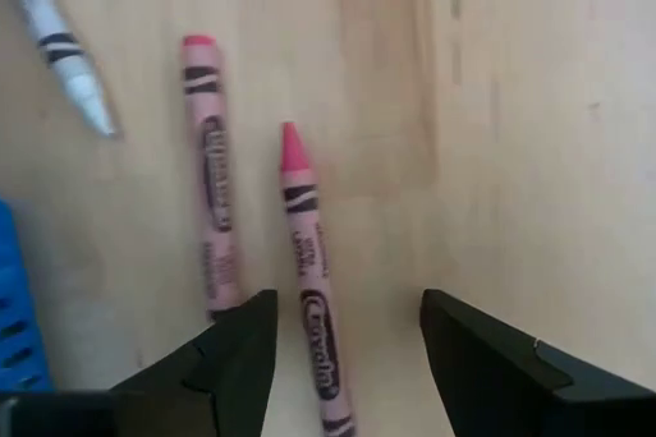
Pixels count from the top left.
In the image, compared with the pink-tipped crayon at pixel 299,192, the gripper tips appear lower.
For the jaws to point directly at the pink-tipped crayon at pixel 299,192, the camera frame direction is up.
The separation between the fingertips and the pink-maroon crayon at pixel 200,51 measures 0.075 meters.
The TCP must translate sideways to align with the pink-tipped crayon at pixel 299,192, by 0.014 meters left.
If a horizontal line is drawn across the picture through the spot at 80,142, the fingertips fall below it.
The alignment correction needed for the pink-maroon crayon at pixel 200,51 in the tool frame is 0.039 meters left and 0.062 meters up.
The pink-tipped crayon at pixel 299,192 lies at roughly 0.103 meters from the camera.
